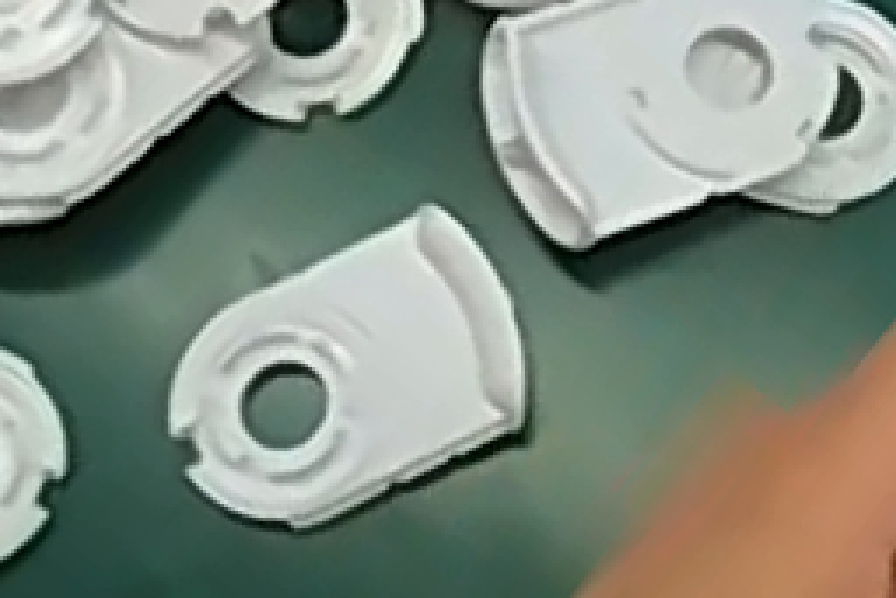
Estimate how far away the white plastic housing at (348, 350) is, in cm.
50.8
